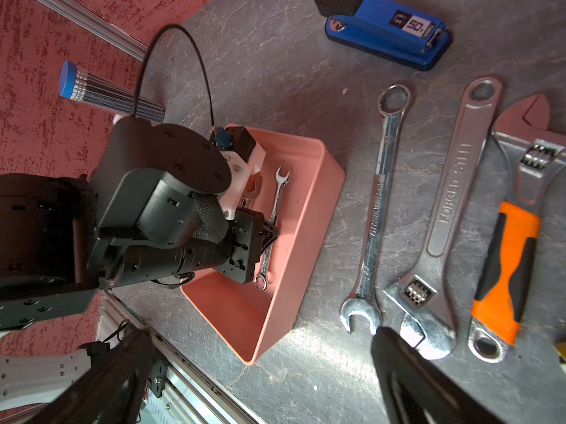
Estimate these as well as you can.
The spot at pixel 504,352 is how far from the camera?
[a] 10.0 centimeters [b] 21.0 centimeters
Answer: b
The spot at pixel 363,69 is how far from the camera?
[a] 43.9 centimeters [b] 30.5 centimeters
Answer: b
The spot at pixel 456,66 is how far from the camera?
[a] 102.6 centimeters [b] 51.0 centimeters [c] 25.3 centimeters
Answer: c
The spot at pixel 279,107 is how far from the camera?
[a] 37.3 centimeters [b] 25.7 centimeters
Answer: a
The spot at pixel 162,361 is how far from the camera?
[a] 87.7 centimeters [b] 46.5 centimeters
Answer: b
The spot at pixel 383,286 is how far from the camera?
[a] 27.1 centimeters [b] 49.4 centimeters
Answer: a
